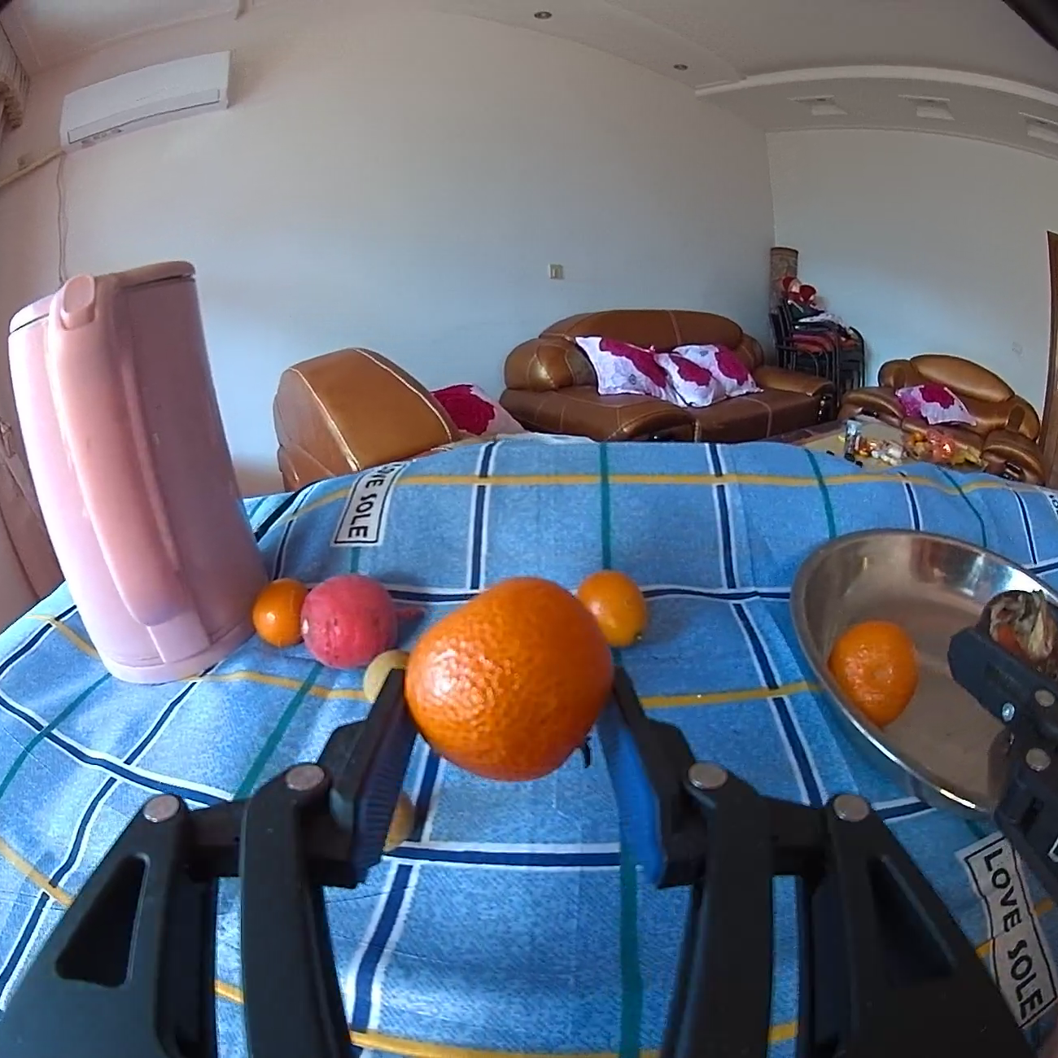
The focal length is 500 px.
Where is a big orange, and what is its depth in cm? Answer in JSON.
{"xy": [509, 681], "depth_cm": 9.1}
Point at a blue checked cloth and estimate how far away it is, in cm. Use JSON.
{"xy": [504, 931], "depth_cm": 12.7}
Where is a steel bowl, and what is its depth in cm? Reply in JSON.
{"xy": [924, 582], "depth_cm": 24.6}
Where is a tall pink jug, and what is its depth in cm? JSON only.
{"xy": [128, 461], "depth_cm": 14.9}
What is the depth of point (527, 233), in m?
2.346
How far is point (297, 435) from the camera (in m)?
1.469
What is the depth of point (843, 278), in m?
2.980
